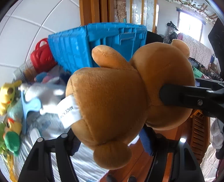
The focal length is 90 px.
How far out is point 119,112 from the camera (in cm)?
6.4

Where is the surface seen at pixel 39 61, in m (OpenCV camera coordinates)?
(-0.581, -0.252, 0.508)

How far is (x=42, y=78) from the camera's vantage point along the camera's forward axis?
44.8 centimetres

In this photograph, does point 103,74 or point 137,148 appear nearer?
point 103,74

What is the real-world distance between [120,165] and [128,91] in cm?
6.1

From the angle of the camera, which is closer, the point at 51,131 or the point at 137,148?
the point at 51,131

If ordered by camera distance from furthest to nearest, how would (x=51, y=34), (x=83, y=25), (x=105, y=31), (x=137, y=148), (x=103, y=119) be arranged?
(x=137, y=148)
(x=83, y=25)
(x=51, y=34)
(x=105, y=31)
(x=103, y=119)

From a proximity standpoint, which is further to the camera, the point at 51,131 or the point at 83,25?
the point at 83,25

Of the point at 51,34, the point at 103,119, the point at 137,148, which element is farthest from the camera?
the point at 137,148

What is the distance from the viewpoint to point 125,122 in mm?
66

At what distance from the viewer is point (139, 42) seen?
0.452 meters

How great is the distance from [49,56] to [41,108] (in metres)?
0.530

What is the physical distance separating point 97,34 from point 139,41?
327 millimetres

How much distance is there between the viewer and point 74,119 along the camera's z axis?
59mm

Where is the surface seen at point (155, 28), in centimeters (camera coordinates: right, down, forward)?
(72.6, -104.9, 107.7)

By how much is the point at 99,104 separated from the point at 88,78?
0.81 inches

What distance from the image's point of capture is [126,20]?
1138 millimetres

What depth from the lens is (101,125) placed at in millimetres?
60

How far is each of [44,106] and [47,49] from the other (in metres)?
0.526

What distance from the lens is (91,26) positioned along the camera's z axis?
63.4cm

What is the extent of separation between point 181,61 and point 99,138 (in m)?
0.100

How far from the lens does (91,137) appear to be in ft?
0.192

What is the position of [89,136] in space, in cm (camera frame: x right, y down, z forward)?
(-1.7, 3.4, 5.9)
